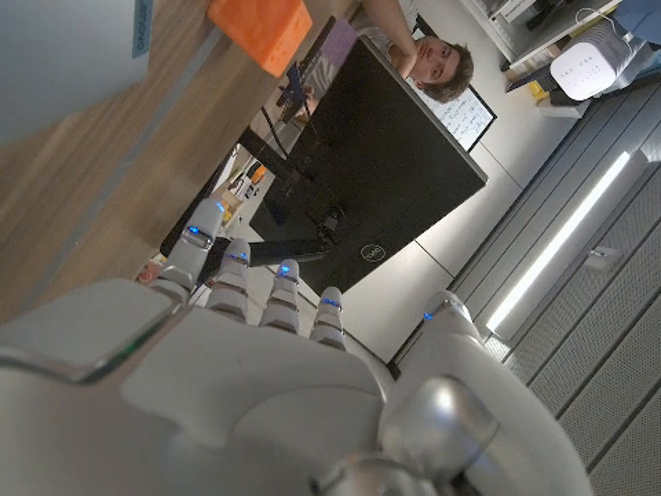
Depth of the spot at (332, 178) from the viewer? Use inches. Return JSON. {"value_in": 32.3}
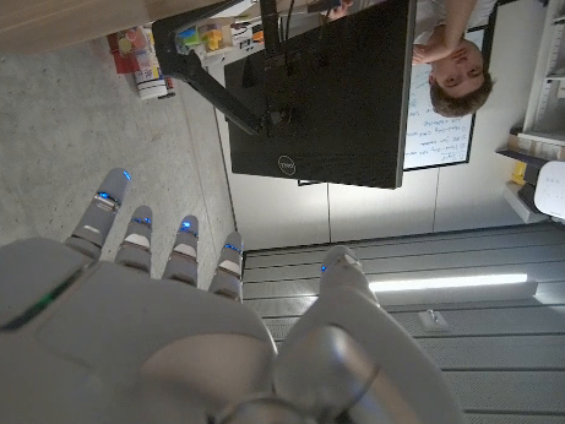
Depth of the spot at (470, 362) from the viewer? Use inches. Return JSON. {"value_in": 71.5}
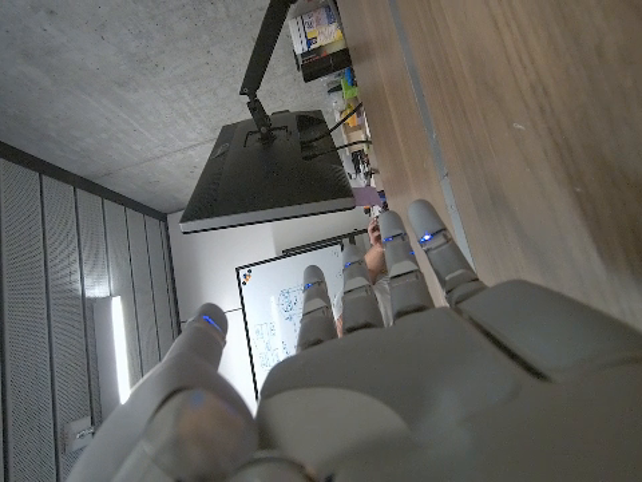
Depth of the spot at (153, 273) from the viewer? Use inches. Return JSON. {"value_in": 105.1}
